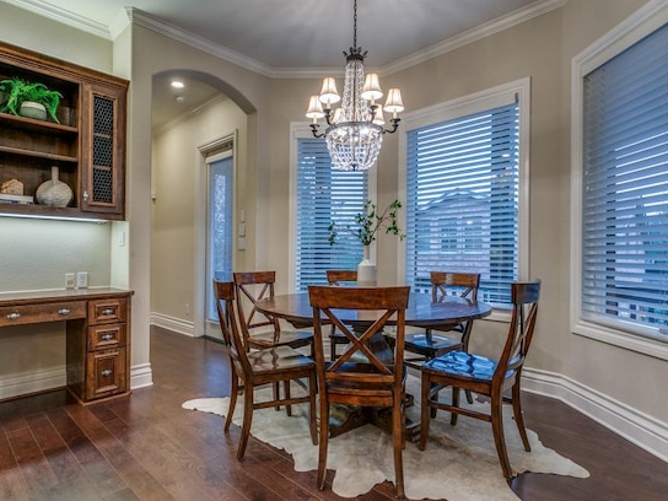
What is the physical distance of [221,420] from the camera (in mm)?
2656

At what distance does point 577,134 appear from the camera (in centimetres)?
307

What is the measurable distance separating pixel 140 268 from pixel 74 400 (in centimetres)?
112

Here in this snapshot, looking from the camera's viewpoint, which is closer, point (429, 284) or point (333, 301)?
point (333, 301)

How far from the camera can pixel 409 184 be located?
413 centimetres

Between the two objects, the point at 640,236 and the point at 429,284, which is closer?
the point at 640,236

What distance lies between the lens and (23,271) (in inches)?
120

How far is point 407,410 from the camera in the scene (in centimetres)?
284

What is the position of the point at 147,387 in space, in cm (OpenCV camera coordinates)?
(-157, 115, 326)

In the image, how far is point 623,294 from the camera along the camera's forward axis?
106 inches

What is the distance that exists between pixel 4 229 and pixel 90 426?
1.70 meters

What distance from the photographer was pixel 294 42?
3812mm

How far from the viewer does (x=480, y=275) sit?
3.43m

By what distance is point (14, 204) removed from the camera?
272 cm

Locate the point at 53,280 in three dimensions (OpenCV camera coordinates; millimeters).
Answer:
(-2356, 253, 3208)

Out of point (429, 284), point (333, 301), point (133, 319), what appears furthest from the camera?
point (429, 284)

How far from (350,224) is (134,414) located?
8.81ft

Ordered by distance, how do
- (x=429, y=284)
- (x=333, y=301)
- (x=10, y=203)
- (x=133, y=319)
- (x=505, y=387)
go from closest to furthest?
(x=333, y=301), (x=505, y=387), (x=10, y=203), (x=133, y=319), (x=429, y=284)

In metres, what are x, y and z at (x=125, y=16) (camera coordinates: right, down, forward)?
(-1.73, -1.94, 3.21)

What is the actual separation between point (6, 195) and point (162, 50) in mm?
1751

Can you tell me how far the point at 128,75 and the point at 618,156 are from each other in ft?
12.3

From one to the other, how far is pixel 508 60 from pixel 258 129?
2.46 meters

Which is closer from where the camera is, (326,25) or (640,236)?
(640,236)
